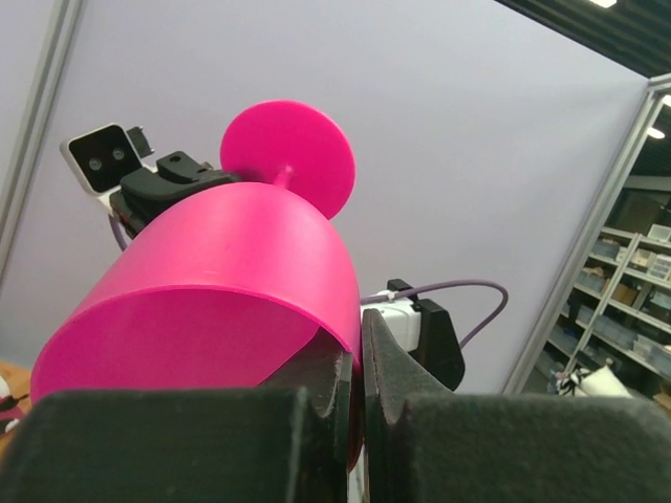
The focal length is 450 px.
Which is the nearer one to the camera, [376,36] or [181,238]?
[181,238]

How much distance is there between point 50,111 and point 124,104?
124 millimetres

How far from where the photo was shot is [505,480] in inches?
1.16

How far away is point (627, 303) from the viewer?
169.64 inches

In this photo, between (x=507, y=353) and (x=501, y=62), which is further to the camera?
(x=507, y=353)

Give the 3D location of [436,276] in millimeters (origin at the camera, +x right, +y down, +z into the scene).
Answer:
(201, 49, 888)

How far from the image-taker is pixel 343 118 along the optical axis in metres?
0.820

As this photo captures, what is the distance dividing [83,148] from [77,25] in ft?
1.986

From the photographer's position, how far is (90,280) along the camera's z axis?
2.862ft

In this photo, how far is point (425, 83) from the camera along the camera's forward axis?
0.811 m

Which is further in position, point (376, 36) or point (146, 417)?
point (376, 36)

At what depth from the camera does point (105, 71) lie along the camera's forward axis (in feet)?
2.613

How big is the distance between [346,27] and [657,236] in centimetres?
470.4

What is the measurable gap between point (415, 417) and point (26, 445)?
2.8 cm

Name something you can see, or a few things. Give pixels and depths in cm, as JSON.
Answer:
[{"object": "bowl wall", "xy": [221, 283], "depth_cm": 9.0}]

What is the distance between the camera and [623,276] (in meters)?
4.448

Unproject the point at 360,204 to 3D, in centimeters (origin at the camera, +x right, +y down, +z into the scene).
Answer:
(4.8, -8.8, 85.3)

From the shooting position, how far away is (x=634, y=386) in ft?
12.955
